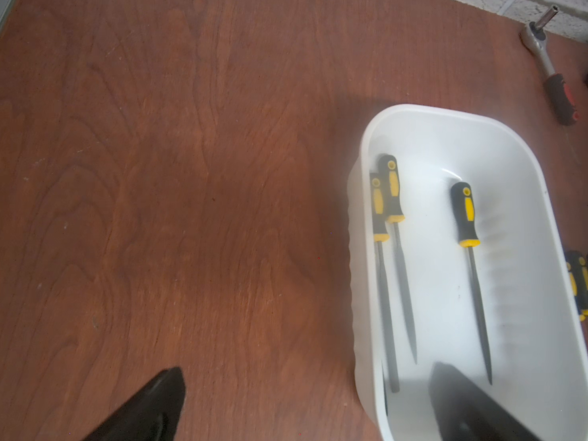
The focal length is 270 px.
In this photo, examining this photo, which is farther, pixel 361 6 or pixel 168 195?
pixel 361 6

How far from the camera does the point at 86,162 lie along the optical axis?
0.763 feet

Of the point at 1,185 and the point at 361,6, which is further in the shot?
the point at 361,6

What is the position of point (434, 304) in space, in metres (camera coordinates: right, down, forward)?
(0.130, 0.073, 0.239)

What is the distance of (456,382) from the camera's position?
0.080 metres

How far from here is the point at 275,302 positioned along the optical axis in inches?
8.77

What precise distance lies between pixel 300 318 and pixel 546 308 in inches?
7.84

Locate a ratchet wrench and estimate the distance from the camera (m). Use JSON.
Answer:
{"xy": [552, 73], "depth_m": 0.339}

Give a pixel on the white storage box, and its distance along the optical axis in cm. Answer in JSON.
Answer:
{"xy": [362, 152], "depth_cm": 20.8}

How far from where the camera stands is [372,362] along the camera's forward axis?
16.5cm

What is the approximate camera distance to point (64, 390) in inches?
7.50

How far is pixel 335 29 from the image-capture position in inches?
12.23

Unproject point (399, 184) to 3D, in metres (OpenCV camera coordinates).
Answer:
(0.105, -0.033, 0.257)

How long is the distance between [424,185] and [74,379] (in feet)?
1.064

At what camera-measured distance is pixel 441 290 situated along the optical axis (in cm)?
24.3

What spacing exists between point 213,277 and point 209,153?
0.105 m

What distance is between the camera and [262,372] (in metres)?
0.209

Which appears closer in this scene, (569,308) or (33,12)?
(569,308)

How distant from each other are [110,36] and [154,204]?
166mm
